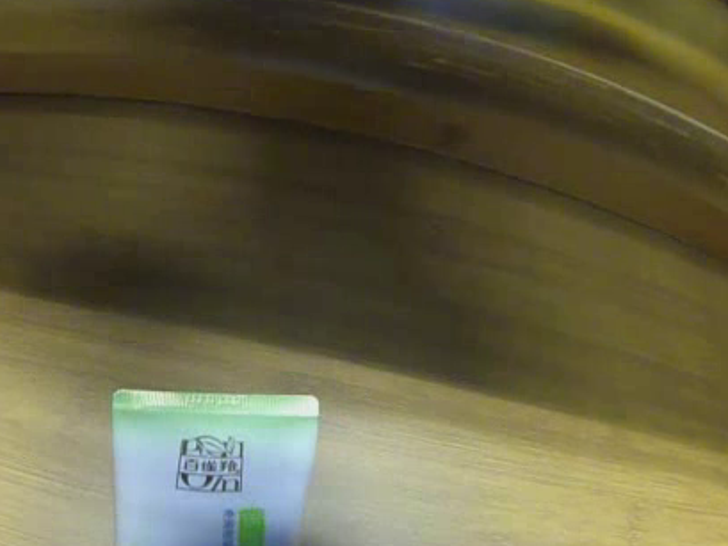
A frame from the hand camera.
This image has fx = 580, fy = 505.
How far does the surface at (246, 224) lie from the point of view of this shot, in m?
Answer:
0.201
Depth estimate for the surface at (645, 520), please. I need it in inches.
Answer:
7.0
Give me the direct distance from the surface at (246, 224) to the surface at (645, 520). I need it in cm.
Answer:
18.6
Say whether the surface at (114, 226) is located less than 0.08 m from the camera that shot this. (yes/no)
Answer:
No.
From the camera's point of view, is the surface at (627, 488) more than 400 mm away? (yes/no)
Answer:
No.
